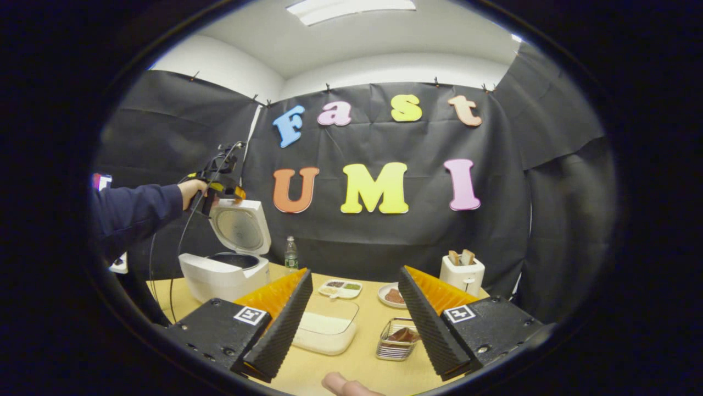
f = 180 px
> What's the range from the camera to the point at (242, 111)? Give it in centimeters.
105.6
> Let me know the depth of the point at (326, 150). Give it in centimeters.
109.7
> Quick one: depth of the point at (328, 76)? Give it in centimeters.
161.8
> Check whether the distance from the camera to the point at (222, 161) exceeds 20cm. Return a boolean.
true
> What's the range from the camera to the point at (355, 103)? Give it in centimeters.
108.4
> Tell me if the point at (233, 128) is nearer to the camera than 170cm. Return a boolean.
true
